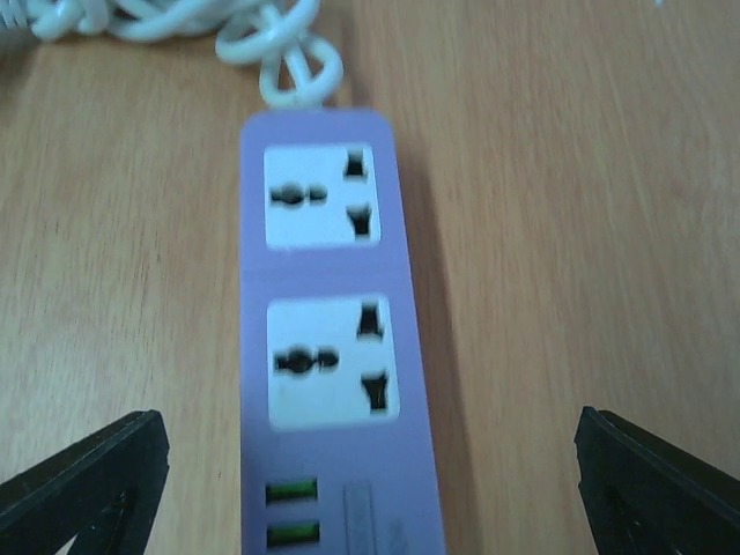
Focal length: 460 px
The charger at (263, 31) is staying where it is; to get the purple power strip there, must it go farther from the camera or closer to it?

Farther

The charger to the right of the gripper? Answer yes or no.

No

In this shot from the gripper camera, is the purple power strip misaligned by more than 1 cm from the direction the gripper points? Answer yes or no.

Yes

